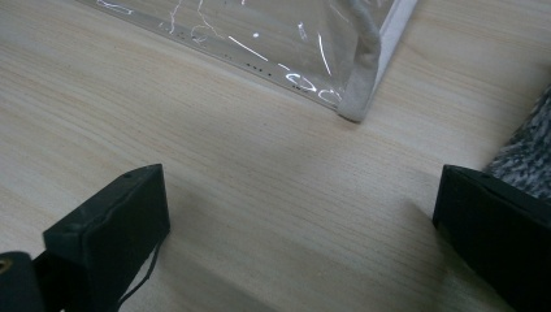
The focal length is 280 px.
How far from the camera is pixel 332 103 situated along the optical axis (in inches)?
4.73

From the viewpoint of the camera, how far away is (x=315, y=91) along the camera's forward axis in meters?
0.123

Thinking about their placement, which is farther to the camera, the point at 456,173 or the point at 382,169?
the point at 382,169

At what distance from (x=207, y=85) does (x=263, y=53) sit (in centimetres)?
3.1

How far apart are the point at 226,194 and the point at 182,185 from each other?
17mm

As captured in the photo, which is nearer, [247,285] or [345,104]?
[247,285]

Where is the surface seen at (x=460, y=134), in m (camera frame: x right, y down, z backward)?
(0.075, -0.008, -0.113)

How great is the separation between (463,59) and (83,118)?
0.172 m

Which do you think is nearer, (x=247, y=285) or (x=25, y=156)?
(x=247, y=285)

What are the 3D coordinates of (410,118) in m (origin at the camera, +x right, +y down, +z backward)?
(0.056, -0.015, -0.116)

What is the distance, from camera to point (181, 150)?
4.32 inches

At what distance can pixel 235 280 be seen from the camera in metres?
0.088

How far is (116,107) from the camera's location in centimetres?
12.0

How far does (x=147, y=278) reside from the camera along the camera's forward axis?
88mm

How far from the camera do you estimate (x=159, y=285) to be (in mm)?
88

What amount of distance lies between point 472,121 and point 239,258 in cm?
10.7

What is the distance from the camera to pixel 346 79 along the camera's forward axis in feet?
0.414
